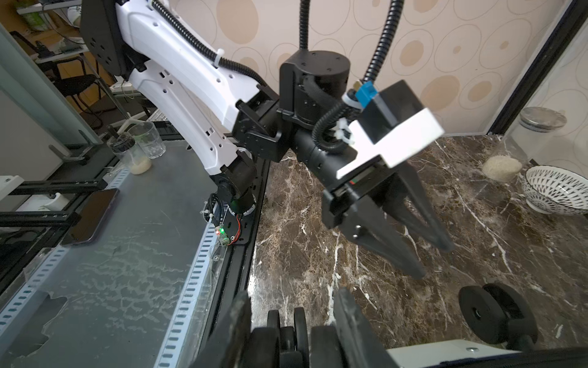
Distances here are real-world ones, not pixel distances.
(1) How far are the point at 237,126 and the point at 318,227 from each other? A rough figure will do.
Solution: 29 cm.
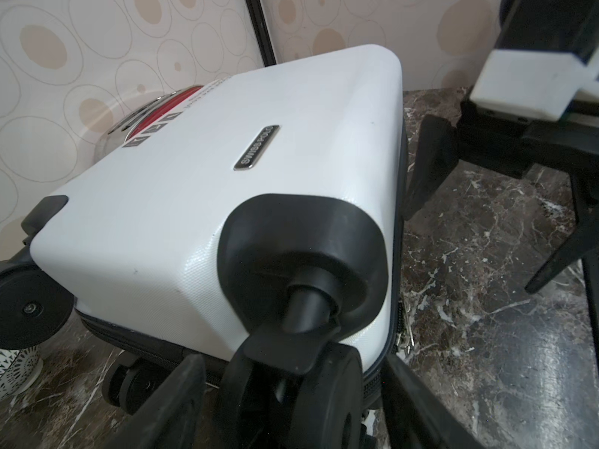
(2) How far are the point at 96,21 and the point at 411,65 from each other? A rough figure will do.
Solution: 71 cm.
